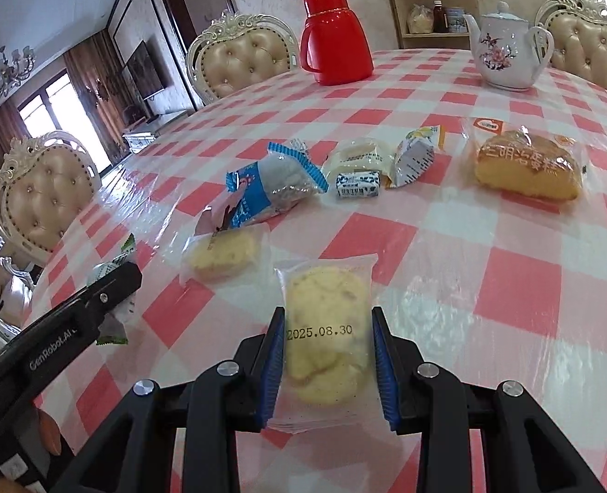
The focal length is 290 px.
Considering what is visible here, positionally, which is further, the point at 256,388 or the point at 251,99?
the point at 251,99

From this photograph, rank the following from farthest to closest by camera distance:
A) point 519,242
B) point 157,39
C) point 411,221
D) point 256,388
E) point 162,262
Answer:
1. point 157,39
2. point 162,262
3. point 411,221
4. point 519,242
5. point 256,388

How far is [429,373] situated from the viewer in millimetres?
69

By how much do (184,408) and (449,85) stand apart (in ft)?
1.833

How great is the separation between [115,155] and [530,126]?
5202 mm

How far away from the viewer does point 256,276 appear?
208mm

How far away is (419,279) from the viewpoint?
166 millimetres

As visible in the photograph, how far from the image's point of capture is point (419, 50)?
70.5 centimetres

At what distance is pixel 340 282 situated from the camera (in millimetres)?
120

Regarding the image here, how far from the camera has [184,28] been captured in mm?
1837

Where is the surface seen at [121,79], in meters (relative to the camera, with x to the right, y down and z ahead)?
(-3.226, -2.838, 3.529)

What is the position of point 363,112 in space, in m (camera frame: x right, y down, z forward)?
(0.086, -0.200, 0.384)

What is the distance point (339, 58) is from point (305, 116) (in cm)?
19.8

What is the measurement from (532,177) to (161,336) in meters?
0.310

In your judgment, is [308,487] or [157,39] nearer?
[308,487]

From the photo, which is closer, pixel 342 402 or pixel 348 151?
pixel 342 402

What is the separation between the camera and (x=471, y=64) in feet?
1.619

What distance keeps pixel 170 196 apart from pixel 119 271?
9.60 inches

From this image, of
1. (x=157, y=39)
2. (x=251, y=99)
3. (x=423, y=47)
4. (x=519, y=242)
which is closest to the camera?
(x=519, y=242)

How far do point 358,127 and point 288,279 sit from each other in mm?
290

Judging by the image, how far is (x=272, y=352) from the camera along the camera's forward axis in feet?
0.292

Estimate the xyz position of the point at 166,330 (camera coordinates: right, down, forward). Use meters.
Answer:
(-0.107, 0.064, 0.195)

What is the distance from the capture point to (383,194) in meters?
0.234
